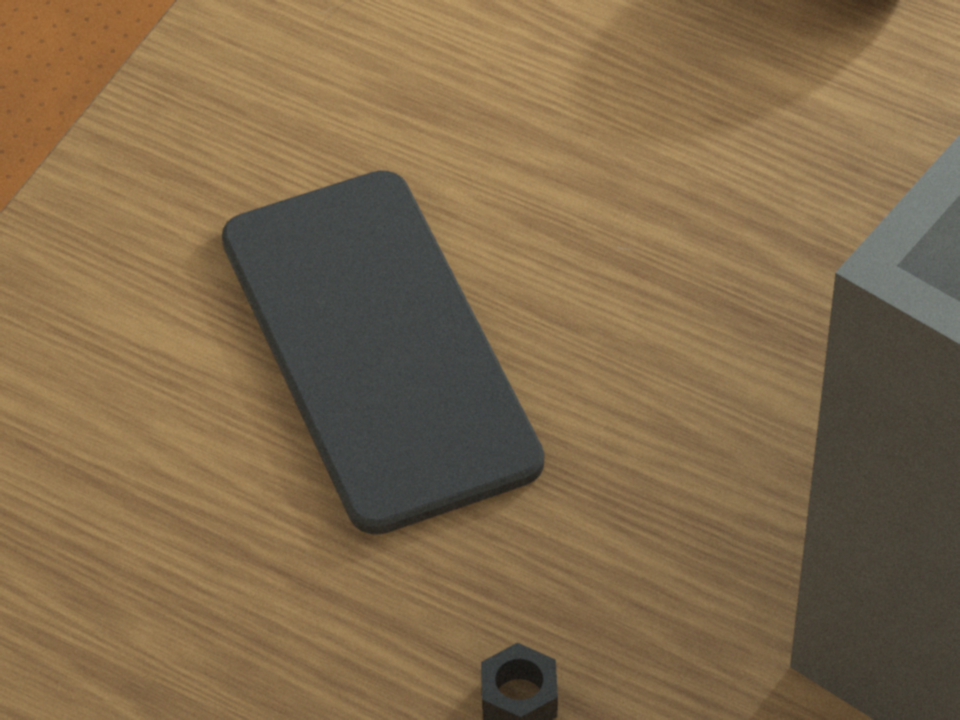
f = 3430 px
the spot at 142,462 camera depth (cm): 124
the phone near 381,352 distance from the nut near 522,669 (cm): 14
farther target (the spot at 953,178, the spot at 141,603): spot at 141,603
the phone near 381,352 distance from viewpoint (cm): 126
